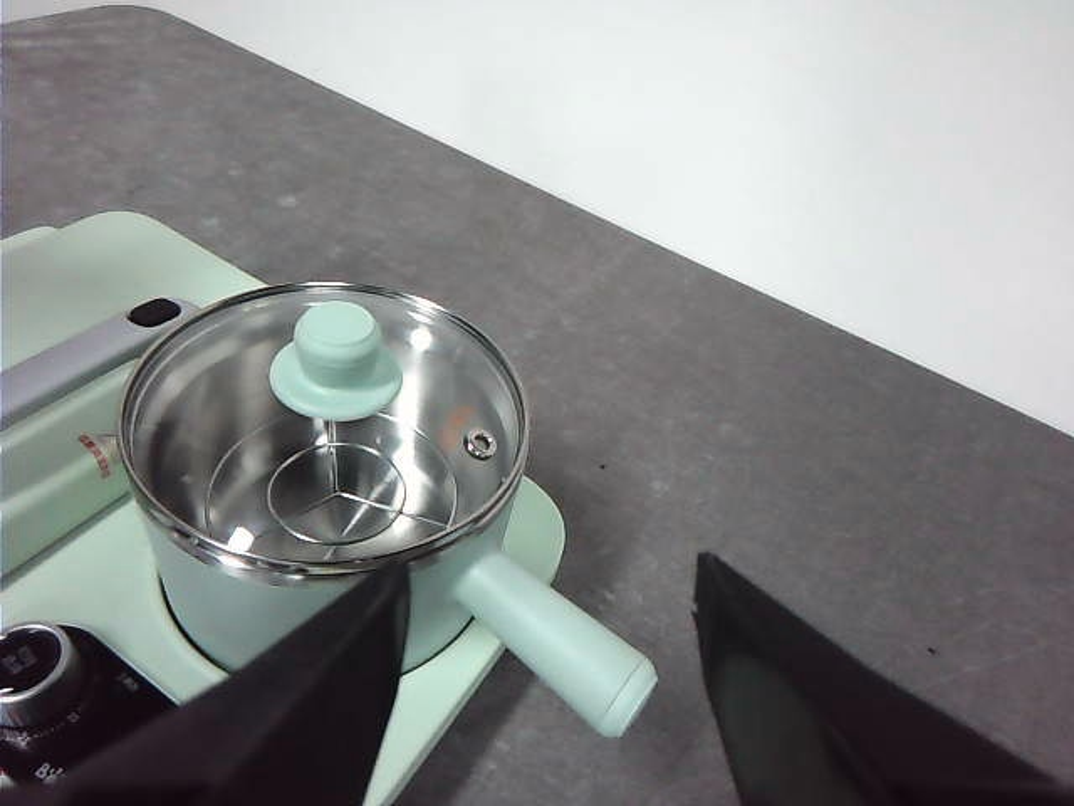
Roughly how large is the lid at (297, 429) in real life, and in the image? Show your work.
Physical size ≈ 15.3 cm
Edge pixels: (119, 429), (526, 429)
Apparent size = 526 - 119 = 407 px
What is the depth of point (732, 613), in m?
0.10
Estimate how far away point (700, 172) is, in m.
0.69
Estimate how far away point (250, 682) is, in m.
0.08
